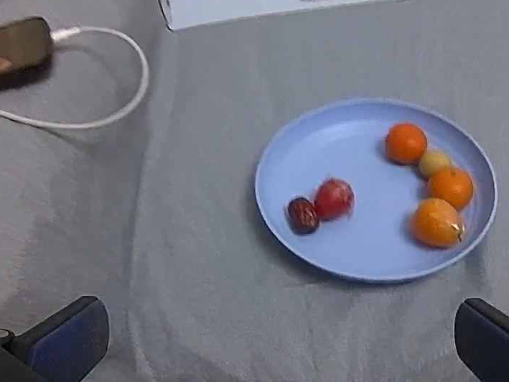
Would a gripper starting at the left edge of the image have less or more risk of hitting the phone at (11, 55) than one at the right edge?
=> More.
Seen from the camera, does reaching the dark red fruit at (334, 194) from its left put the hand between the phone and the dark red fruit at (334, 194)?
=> Yes.
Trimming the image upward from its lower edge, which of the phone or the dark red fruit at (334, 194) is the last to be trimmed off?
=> The phone.
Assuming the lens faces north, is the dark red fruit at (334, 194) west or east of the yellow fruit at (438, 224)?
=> West.
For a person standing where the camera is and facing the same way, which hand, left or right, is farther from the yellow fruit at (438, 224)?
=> Left.
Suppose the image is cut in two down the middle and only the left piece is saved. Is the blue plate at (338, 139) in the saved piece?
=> No.
